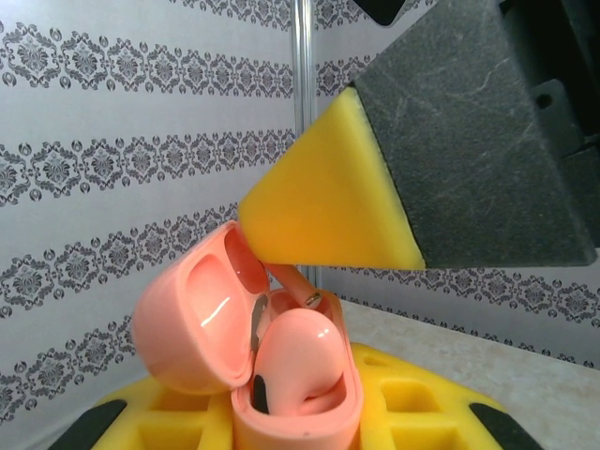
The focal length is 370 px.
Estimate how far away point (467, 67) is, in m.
0.07
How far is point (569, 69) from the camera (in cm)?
7.8
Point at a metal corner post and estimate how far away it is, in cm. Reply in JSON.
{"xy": [303, 30], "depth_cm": 77.8}
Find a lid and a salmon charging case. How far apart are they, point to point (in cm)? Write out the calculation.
Lid: at (190, 321), depth ≈ 5.3 cm
Salmon charging case: at (211, 353), depth ≈ 5.5 cm
Difference across the image ≈ 0.6 cm
Depth difference = 5.5 - 5.3 = 0.2 cm
Total distance = √(difference across the image² + depth difference²) = √(0.6² + 0.2²) = 0.6 cm
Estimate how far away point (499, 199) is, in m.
0.07
